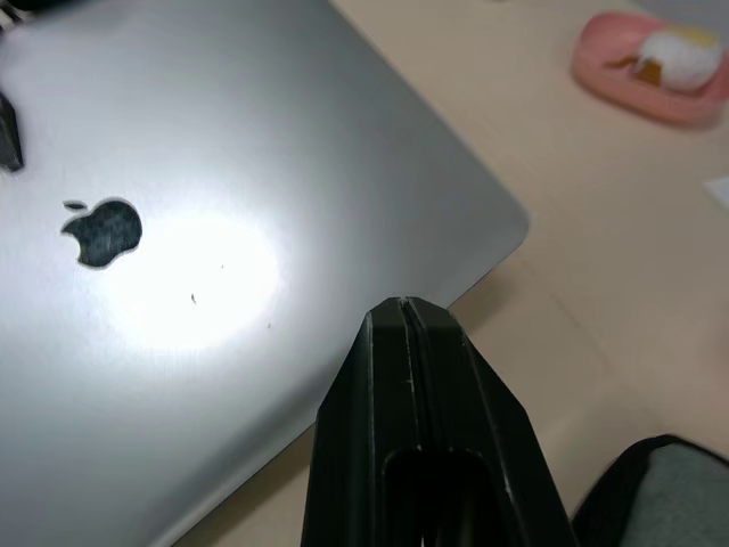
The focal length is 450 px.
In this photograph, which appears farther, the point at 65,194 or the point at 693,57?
the point at 693,57

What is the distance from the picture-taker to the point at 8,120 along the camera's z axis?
0.182m

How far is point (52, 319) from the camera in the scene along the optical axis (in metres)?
0.150

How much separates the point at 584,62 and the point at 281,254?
0.361 meters

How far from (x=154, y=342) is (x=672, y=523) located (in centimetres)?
19.4

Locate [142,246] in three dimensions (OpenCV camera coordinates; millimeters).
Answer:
(-83, -9, 165)

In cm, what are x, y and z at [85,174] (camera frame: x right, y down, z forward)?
(-11.2, -3.8, 17.7)

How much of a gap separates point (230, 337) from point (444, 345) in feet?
0.322

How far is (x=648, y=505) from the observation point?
0.163 meters

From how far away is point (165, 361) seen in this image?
146 millimetres

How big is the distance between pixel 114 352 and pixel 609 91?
1.359 feet

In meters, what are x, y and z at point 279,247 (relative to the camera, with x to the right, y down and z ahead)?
(-0.032, -0.009, 0.168)

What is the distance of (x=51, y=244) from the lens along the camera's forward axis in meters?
0.163

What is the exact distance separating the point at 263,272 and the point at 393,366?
0.337 feet

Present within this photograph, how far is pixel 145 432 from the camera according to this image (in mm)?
137

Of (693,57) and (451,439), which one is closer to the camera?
(451,439)

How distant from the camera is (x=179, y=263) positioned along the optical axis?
0.162 metres

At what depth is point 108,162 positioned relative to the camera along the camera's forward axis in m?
0.180

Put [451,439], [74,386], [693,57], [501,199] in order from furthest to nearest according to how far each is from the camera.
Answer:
1. [693,57]
2. [501,199]
3. [74,386]
4. [451,439]

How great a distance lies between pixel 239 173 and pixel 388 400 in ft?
0.465

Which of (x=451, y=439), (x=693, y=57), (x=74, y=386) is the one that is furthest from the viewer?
(x=693, y=57)

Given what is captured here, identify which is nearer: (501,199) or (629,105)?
(501,199)

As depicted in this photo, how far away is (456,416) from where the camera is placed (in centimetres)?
6.2
